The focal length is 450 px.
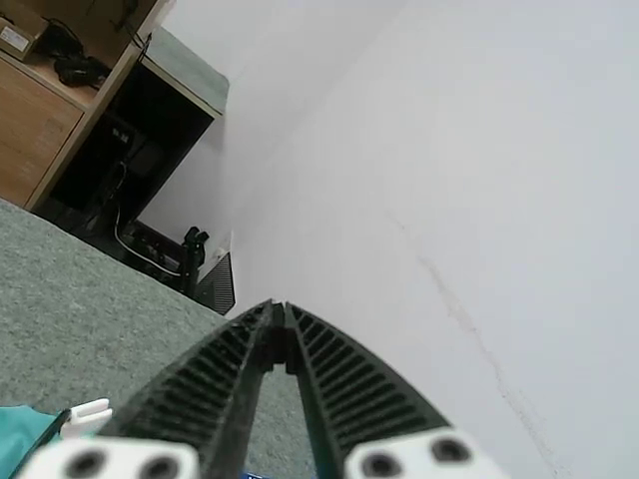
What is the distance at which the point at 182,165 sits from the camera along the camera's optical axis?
1.851 metres

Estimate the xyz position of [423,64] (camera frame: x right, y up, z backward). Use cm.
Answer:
(28.3, 44.0, -118.1)

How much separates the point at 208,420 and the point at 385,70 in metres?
1.367

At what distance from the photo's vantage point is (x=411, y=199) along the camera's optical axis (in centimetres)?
98.0

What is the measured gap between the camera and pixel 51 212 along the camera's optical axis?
5.363 ft

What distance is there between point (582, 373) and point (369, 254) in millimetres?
514

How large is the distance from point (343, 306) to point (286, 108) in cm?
100.5

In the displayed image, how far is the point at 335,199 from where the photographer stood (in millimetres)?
1246

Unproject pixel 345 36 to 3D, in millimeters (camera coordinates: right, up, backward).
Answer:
(111, 701, -1615)

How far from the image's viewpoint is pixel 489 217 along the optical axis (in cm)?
78.4

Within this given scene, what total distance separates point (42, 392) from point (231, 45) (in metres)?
1.730

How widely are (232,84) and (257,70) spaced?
12.8 centimetres

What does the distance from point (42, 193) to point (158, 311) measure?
86.7cm

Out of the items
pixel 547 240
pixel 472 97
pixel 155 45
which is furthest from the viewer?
pixel 155 45

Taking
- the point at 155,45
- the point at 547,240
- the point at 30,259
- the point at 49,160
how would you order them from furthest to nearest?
the point at 155,45
the point at 49,160
the point at 547,240
the point at 30,259

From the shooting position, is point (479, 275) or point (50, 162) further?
point (50, 162)

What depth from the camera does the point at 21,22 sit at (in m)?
1.207

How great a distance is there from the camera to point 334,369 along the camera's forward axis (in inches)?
4.07

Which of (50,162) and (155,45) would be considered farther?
(155,45)

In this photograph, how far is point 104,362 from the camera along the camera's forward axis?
47.6 centimetres

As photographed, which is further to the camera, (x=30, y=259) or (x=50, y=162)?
(x=50, y=162)

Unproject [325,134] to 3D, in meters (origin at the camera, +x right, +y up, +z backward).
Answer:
(0.037, 0.326, -1.481)

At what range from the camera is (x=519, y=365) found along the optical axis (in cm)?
62.7
